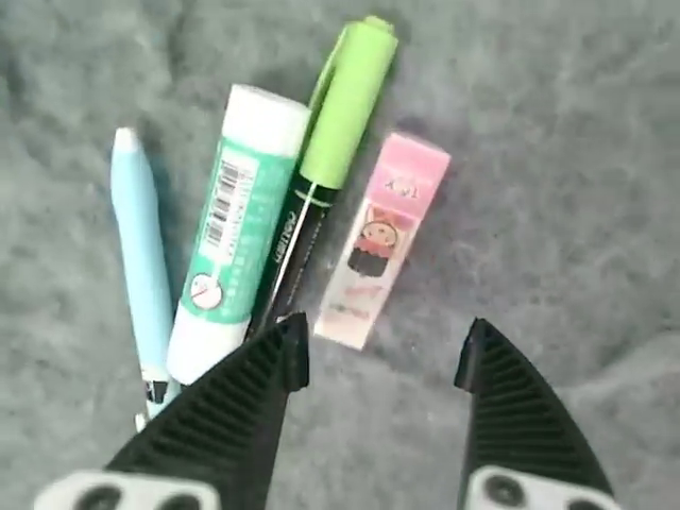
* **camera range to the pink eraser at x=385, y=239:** 12.4 cm
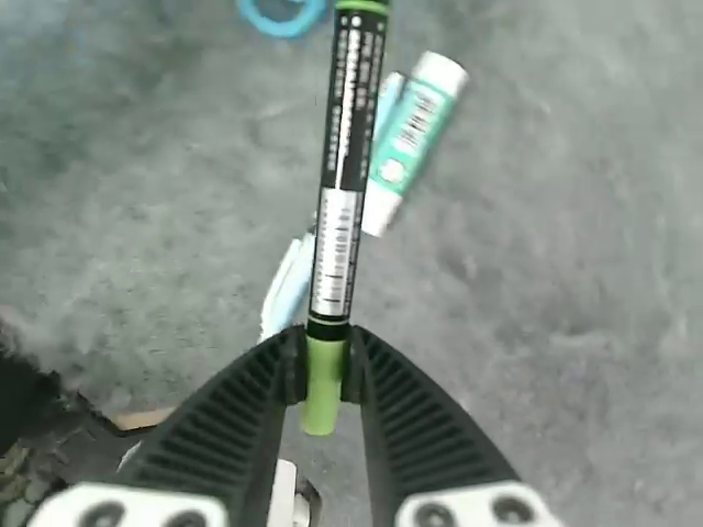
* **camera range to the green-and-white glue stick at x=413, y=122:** 22.1 cm
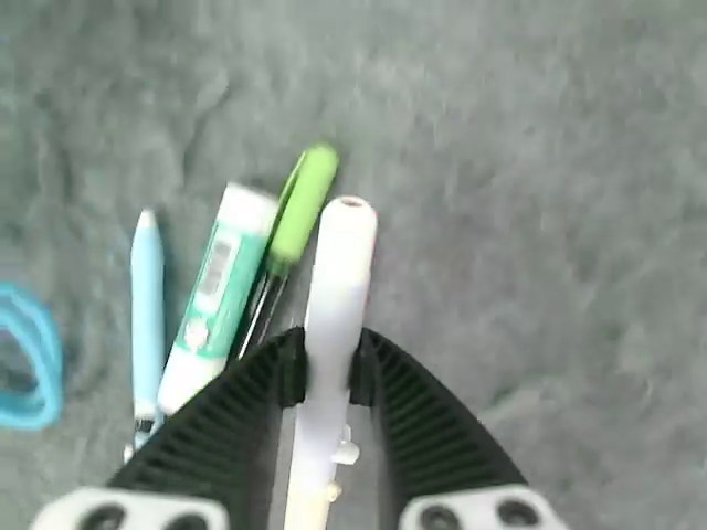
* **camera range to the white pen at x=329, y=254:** 11.7 cm
